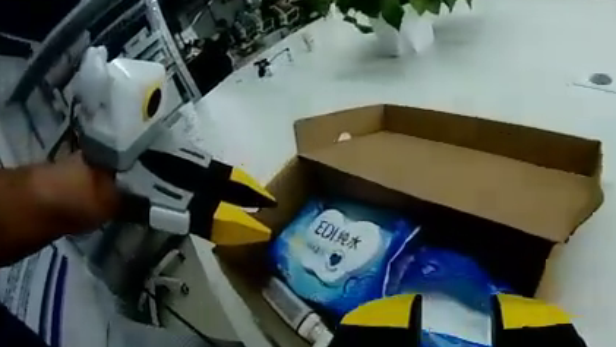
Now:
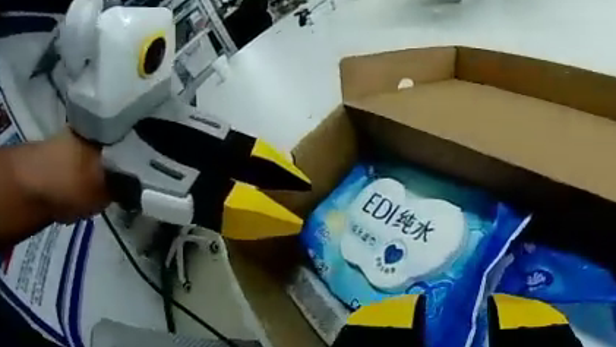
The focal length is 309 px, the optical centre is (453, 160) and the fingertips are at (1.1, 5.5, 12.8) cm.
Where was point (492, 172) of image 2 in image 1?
[405, 202]
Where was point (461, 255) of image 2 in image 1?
[379, 256]
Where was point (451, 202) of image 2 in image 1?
[374, 222]
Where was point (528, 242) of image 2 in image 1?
[423, 245]
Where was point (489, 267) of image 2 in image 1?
[390, 260]
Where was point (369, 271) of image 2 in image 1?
[320, 273]
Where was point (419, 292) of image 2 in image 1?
[352, 282]
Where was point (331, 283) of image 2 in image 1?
[294, 286]
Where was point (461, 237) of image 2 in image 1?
[379, 245]
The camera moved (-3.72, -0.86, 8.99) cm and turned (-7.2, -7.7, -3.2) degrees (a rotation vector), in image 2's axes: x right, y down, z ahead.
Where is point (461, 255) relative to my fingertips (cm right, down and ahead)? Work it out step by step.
Same point in image 1: (379, 256)
Lens distortion: too large to triangulate
Depth by eye: about 17.4 cm
Right of the camera: about 0.5 cm
Down from the camera: about 5.6 cm
Offset = (right, down, depth) - fingertips = (0.5, 5.6, 17.4) - (1.1, 5.5, 12.8) = (-0.6, 0.1, 4.6) cm
Between the fingers? no
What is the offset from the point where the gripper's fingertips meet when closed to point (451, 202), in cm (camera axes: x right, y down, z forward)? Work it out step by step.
Same point in image 1: (374, 222)
Lens distortion: too large to triangulate
Depth by eye: about 20.1 cm
Right of the camera = (x - centre x) * depth / focal length = (451 - 453) * 20.1 / 309 = -0.1 cm
Down from the camera = (y - centre y) * depth / focal length = (202 - 160) * 20.1 / 309 = 2.7 cm
Offset = (right, down, depth) - fingertips = (-0.1, 2.7, 20.1) - (1.1, 5.5, 12.8) = (-1.2, -2.8, 7.3) cm
Between the fingers? no
